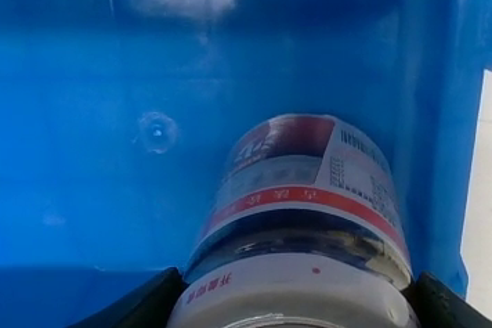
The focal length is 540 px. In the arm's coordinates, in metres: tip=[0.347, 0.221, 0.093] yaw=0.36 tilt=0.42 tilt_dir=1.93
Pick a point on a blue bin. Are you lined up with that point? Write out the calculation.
Blue bin: at (83, 44)
Going straight down, the gripper lands at: (299, 283)
Error right in the picture: about -0.081 m
Error up in the picture: about 0.052 m
Picture right, in the arm's axes = (cos(yaw), sin(yaw)) = (cos(0.36), sin(0.36)) = (0.936, 0.352)
Picture up, in the arm's axes = (-sin(yaw), cos(yaw)) = (-0.352, 0.936)
Move = error right * picture right + error up * picture up = -0.081 * (0.936, 0.352) + 0.052 * (-0.352, 0.936) = (-0.094, 0.020) m
Target = tip + move = (0.347, 0.221) + (-0.094, 0.020) = (0.253, 0.241) m
Length of the move = sqrt((-0.094)^2 + 0.020^2) = 0.096 m
Lined up (within 0.02 m)? 0.096 >= 0.02, so no
